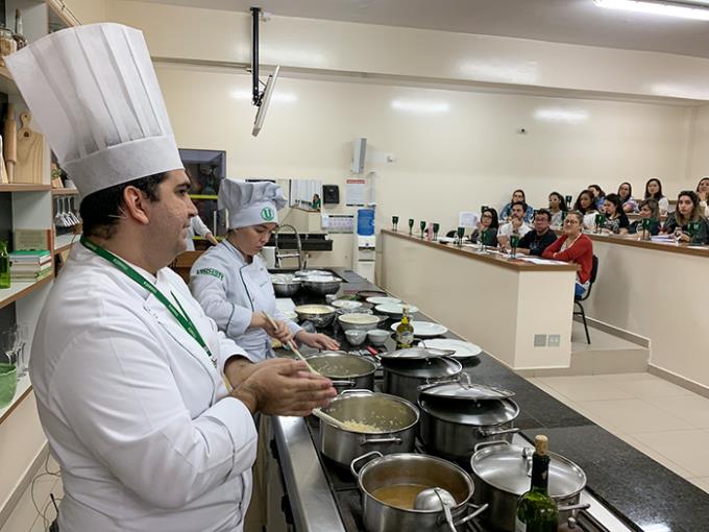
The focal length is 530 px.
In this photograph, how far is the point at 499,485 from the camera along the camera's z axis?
1.09 meters

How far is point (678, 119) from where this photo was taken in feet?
28.6

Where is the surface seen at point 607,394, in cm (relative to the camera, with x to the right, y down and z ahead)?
(205, 104, 434)

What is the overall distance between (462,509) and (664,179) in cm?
946

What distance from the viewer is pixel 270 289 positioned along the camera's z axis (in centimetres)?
238

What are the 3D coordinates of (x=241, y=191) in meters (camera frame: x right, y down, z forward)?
(-0.47, -0.31, 2.21)

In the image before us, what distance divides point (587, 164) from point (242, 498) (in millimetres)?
8553

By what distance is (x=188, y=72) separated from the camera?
7.05 metres

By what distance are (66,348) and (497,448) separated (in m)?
0.90

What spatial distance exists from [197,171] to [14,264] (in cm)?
468

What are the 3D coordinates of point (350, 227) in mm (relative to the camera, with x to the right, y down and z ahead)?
(-54, -561, 7875)

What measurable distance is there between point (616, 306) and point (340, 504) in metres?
4.98

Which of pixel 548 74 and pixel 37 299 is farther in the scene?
pixel 548 74

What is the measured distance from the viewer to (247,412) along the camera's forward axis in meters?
1.01

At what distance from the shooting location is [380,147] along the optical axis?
25.5 feet

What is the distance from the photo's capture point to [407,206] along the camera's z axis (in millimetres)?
8008

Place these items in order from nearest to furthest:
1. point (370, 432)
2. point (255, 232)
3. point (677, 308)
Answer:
point (370, 432)
point (255, 232)
point (677, 308)

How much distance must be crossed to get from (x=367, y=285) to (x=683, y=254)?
9.09 feet

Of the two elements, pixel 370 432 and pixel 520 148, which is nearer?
pixel 370 432

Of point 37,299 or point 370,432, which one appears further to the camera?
point 37,299

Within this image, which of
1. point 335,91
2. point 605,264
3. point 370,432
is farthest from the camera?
point 335,91

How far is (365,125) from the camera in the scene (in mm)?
7715

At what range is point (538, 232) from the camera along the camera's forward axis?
586 centimetres
